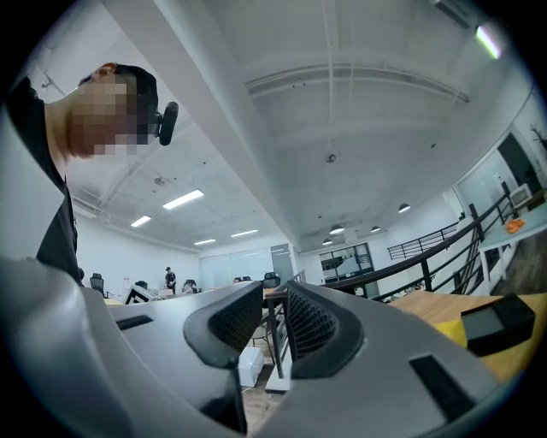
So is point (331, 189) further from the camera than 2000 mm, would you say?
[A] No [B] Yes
B
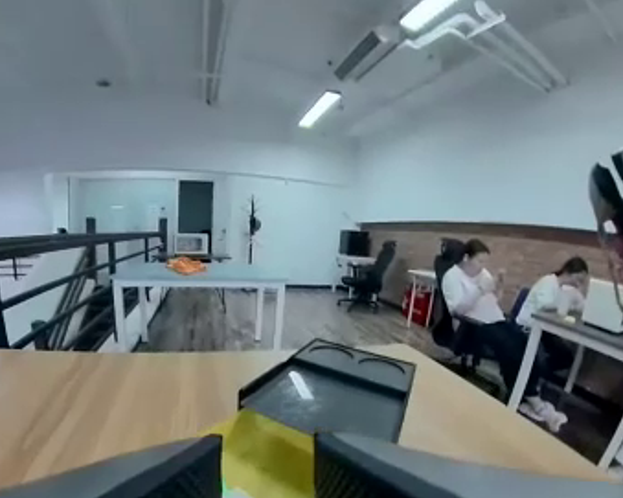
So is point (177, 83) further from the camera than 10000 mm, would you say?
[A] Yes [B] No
B
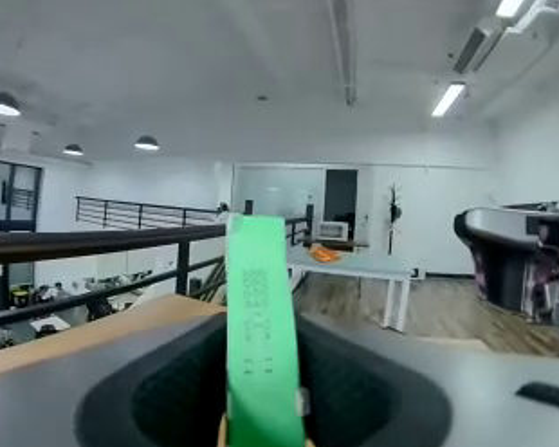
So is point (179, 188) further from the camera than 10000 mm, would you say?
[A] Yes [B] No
B
